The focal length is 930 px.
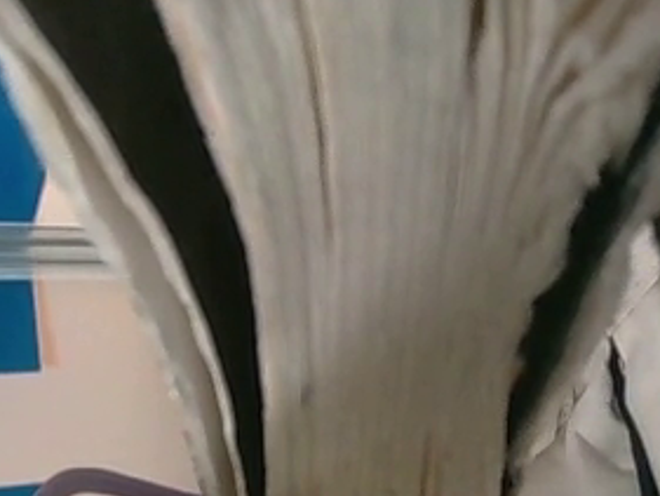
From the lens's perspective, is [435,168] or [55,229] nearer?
[435,168]

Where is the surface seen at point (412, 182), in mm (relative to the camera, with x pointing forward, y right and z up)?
(53, 5, 4)

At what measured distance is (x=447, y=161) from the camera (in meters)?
0.053

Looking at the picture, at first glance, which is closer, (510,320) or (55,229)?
(510,320)

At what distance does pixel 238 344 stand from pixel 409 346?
0.035 ft

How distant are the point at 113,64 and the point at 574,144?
27mm

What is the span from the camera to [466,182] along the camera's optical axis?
0.053 metres

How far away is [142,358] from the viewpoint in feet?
2.983

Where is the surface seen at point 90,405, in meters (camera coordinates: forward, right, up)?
(0.867, -0.225, -0.149)

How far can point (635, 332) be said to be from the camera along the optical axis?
1.047 feet

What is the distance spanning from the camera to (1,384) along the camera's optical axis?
84.6 centimetres

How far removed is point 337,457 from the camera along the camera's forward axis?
0.057m

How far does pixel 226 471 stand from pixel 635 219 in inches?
1.21

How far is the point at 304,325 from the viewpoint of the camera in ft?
0.181

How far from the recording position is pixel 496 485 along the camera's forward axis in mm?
58

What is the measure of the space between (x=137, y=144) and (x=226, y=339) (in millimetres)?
13

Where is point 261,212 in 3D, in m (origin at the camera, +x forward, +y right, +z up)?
(0.054, -0.004, 0.002)

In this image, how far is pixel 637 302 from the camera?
319mm
